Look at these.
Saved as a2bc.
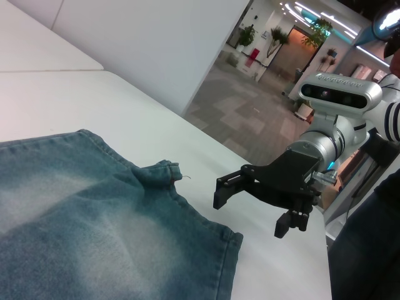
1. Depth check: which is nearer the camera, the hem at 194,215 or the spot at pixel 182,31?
the hem at 194,215
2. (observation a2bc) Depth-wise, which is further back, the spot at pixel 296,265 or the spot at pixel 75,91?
the spot at pixel 75,91
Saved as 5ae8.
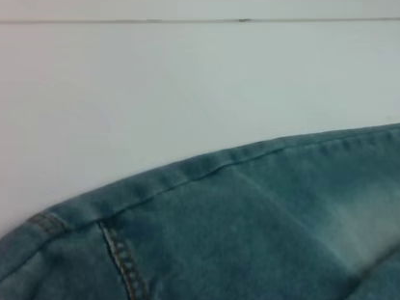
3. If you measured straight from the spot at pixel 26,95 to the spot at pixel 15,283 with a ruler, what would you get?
0.135 m
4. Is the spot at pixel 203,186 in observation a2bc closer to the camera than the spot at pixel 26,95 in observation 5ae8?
no
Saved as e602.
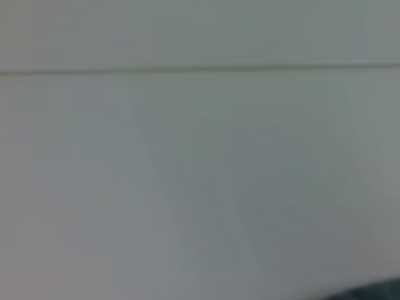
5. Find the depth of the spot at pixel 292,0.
0.433 m
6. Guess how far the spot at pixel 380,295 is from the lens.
0.309 m
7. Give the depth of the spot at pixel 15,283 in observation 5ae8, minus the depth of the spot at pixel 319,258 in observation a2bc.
-0.336 m
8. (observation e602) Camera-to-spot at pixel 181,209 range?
0.311 m
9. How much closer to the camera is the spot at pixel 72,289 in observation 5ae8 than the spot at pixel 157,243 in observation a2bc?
0.139 m
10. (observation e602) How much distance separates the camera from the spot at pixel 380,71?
0.409 m
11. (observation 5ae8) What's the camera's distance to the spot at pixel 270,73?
0.505 m
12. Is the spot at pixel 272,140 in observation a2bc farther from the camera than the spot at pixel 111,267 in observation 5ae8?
yes
